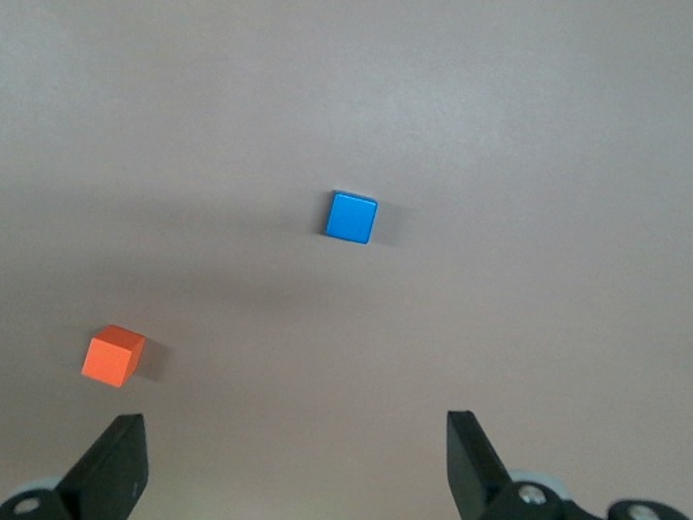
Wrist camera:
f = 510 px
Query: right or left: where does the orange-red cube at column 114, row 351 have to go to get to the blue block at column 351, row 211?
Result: Right
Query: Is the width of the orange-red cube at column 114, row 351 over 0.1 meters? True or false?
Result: False
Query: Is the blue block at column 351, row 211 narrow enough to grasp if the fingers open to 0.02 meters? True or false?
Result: False
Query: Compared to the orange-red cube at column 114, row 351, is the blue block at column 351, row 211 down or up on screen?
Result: Up
